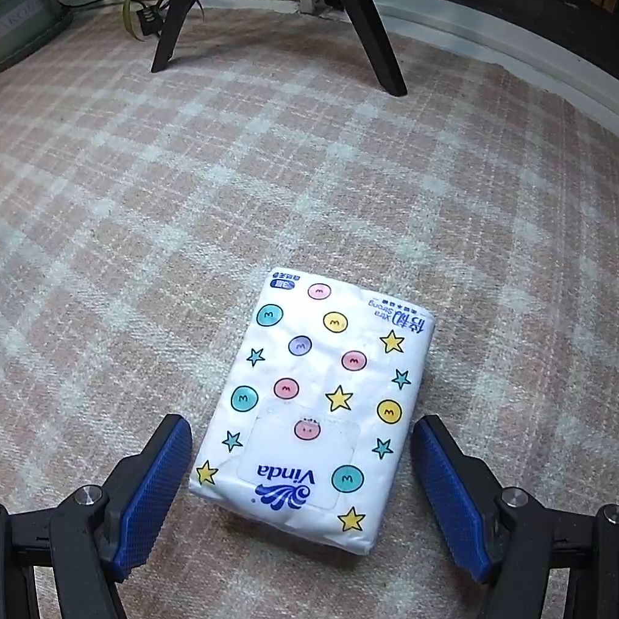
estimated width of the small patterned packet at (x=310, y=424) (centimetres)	5.1
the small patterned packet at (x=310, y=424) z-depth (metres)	0.094
